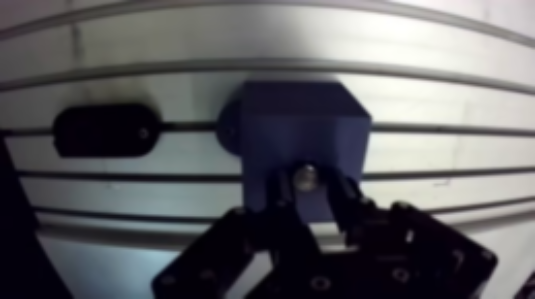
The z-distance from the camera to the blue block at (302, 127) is 16.6 cm.
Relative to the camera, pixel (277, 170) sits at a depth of 17.8 cm.
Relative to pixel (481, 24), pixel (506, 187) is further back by 8.1 cm.
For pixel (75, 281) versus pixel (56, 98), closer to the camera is pixel (56, 98).
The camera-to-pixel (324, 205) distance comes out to 18.8 cm.
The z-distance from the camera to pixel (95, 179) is 26.9 cm.
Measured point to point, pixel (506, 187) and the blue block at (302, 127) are 30.9 cm apart.
